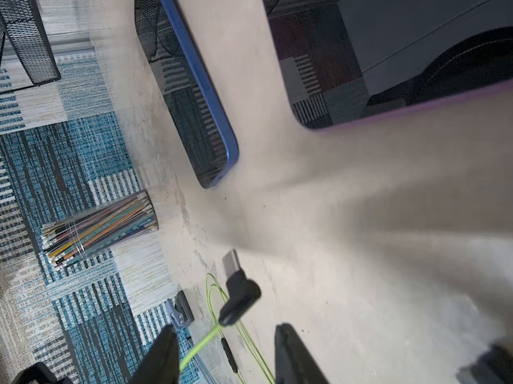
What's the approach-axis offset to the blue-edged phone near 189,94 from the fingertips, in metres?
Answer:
0.128 metres from the fingertips.
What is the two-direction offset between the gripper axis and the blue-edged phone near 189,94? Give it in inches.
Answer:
It's 1.1 inches left and 2.3 inches up.
